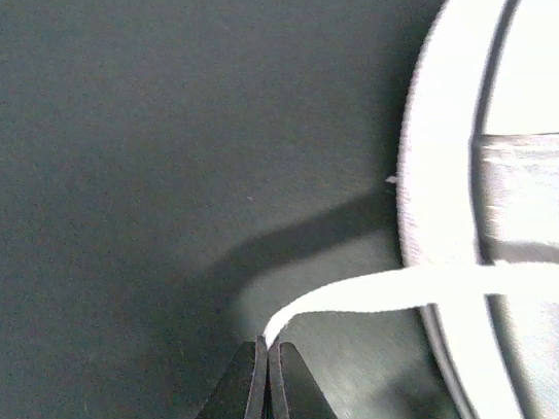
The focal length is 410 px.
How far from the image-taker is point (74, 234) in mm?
99

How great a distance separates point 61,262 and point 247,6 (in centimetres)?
8.4

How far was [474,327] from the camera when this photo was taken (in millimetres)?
100

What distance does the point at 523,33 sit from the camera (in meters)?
0.089

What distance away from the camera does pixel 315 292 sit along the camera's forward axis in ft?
0.357

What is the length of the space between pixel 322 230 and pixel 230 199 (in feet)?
0.090

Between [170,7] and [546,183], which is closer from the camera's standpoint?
[546,183]

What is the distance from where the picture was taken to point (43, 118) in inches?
3.88

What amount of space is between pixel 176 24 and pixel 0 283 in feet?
0.261

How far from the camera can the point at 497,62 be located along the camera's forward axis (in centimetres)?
9.1

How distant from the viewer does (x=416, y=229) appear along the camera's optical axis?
10.4 cm

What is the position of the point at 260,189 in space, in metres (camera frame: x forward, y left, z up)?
(0.111, 0.005, 0.005)

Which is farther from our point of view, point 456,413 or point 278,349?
point 456,413

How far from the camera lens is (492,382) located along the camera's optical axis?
99mm

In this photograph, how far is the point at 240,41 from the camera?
111 mm

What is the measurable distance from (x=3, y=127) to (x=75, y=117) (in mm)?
17

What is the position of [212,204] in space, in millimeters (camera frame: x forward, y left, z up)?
(107, 18, 1)

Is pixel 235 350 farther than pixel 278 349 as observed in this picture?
Yes

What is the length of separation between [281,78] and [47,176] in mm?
66

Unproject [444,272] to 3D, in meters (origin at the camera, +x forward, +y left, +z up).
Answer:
(0.099, -0.040, -0.015)

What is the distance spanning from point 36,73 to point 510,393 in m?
0.140
